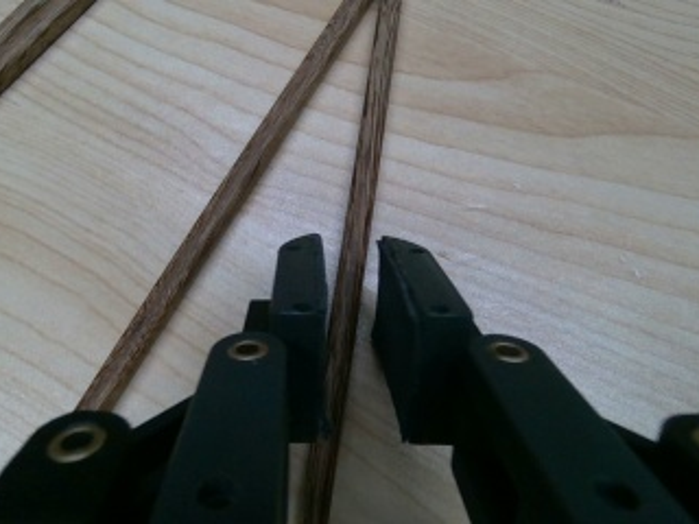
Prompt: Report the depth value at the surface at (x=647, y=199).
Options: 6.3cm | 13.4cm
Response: 13.4cm

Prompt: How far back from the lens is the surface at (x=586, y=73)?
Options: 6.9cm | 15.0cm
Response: 15.0cm

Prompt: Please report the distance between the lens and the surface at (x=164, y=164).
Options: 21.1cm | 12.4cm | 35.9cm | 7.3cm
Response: 12.4cm

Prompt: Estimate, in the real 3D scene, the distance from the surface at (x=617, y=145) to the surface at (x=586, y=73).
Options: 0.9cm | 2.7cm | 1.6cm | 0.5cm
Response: 2.7cm

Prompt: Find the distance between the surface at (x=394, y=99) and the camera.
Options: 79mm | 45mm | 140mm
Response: 140mm

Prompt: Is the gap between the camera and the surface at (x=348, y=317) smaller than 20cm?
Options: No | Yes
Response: Yes

